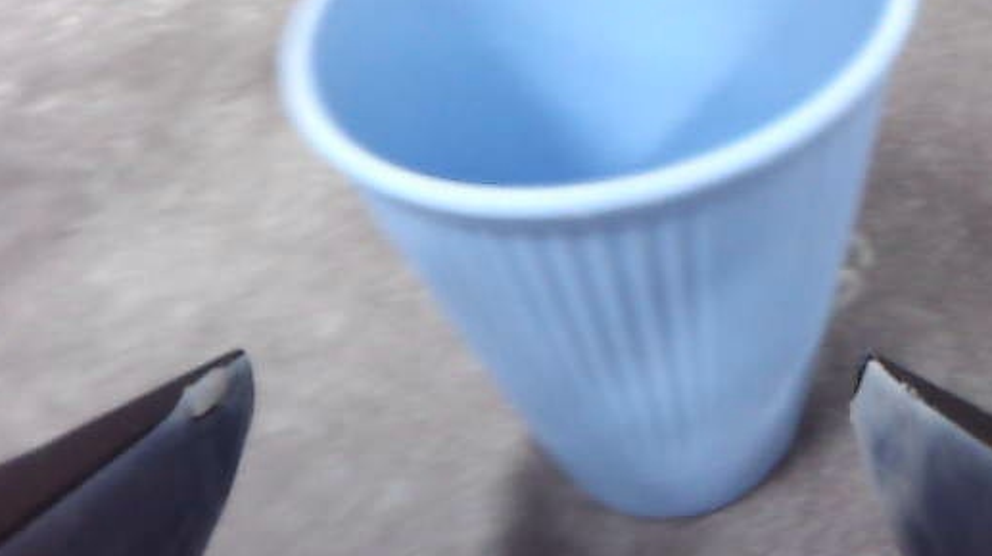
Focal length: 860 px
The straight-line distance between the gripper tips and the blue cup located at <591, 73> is 2.0 inches.
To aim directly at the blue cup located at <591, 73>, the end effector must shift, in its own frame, up.
